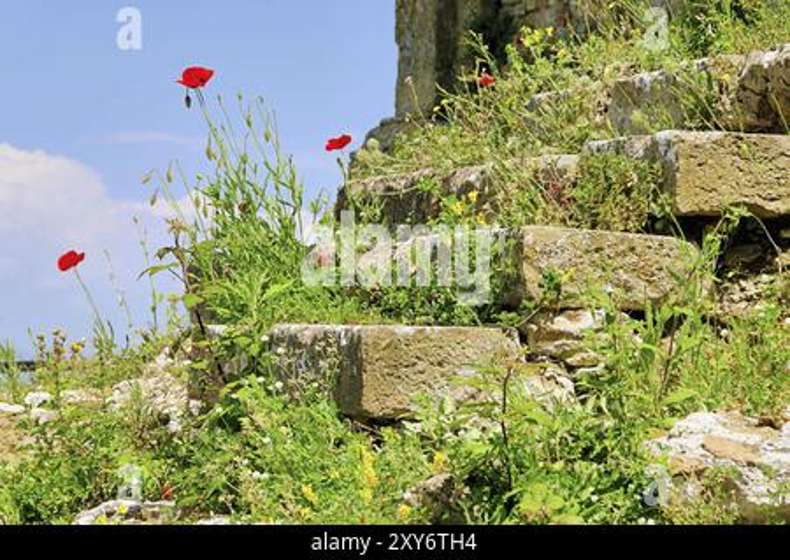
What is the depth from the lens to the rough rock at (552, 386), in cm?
430.9
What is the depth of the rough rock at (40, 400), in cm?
674.2
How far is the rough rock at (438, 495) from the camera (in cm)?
336.1
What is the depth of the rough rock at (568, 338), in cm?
442.6
